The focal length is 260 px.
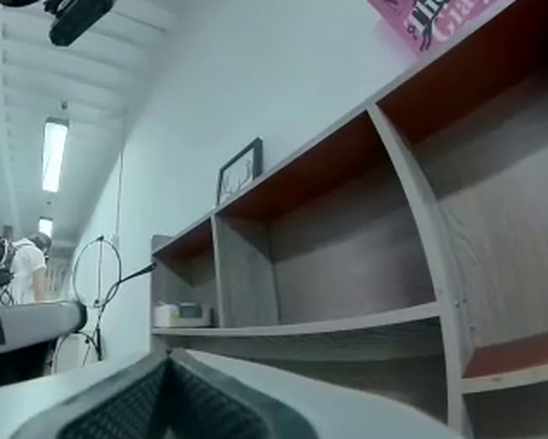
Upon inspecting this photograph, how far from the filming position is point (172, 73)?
1200mm

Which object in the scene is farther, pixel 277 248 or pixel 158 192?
pixel 158 192

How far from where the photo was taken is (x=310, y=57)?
1.805 feet

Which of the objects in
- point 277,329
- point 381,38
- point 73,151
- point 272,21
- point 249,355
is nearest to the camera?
point 277,329

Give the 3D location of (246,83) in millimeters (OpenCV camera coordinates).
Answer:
(-59, -386, 710)

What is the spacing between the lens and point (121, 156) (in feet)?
5.707

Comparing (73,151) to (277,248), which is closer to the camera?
(277,248)

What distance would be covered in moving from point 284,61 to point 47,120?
1871mm

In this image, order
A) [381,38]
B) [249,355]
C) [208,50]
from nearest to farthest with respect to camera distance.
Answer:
[381,38] < [249,355] < [208,50]

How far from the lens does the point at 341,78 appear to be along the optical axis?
0.490 m

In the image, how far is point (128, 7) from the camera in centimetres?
110.6

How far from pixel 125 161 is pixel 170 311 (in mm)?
1507

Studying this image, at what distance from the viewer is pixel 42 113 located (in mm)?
1613

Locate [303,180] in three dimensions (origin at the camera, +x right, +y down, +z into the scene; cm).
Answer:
(4.6, -6.0, 42.3)

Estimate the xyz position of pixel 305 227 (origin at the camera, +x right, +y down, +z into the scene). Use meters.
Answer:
(0.057, 0.014, 0.498)

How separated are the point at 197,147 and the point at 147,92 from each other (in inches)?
40.65

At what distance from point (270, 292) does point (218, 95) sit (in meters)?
0.653

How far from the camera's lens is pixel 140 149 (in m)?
1.394

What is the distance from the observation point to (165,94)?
122.9cm

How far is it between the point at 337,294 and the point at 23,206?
425.6cm

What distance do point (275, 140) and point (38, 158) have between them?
2.921m

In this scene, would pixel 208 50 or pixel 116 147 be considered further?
pixel 116 147

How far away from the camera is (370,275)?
400 mm
